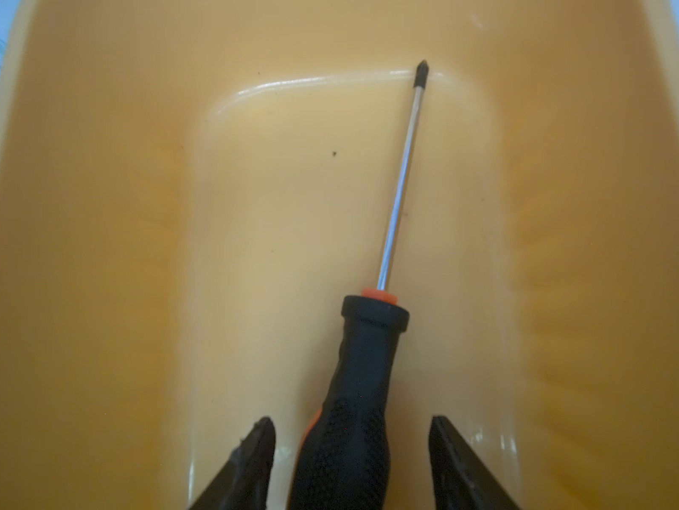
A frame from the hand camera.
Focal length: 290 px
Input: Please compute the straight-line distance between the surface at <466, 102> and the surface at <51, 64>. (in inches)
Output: 5.9 in
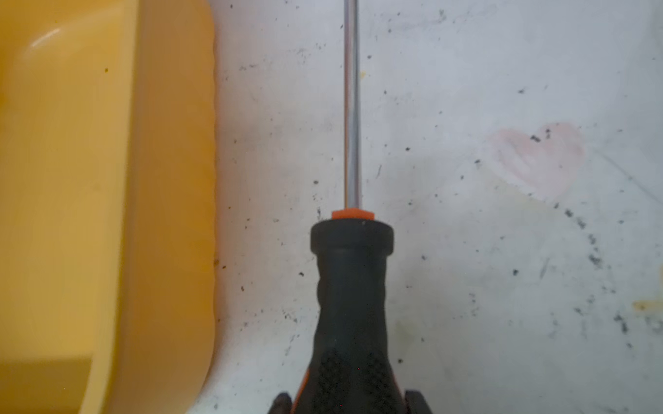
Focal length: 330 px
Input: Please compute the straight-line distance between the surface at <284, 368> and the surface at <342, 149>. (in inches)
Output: 3.6 in
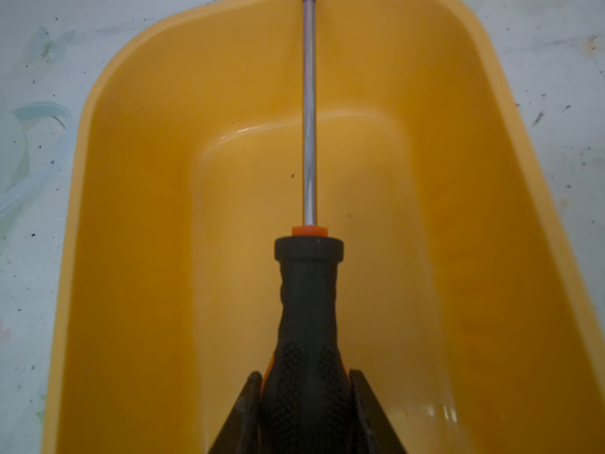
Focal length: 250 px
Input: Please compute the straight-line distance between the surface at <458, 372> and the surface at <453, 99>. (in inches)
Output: 4.7 in
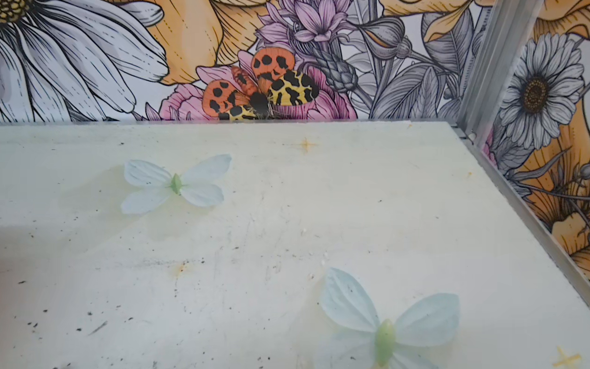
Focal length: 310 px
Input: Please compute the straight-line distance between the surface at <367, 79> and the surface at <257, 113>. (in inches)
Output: 6.2 in
